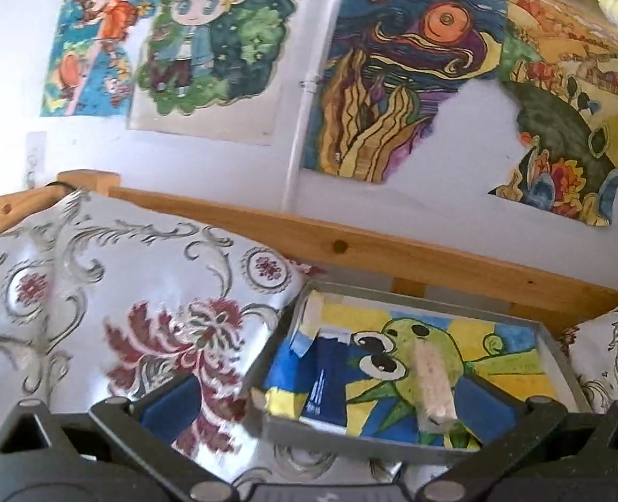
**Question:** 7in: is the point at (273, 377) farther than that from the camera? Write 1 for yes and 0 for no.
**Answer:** 1

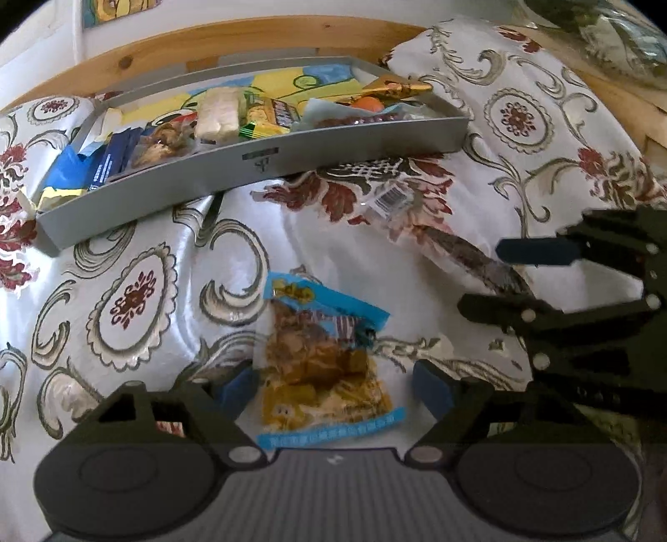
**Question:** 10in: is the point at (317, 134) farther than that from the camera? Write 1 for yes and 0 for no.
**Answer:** 0

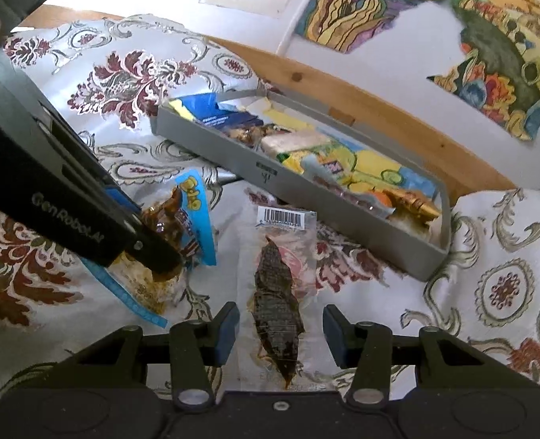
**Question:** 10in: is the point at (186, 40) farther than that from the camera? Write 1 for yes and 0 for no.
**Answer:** 1

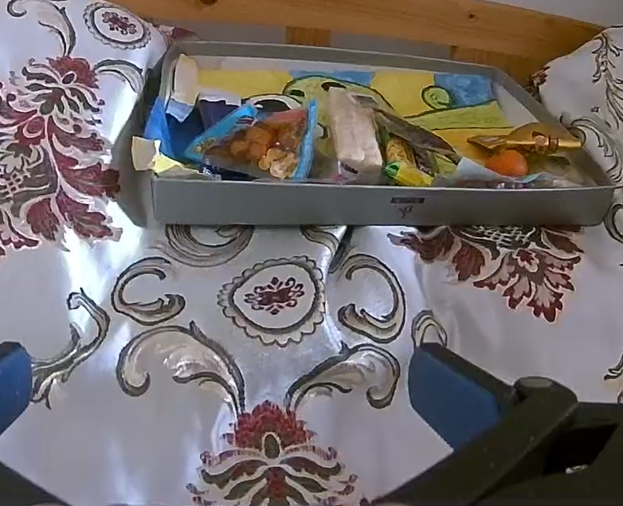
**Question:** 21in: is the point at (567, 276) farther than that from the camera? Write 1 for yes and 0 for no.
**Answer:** 0

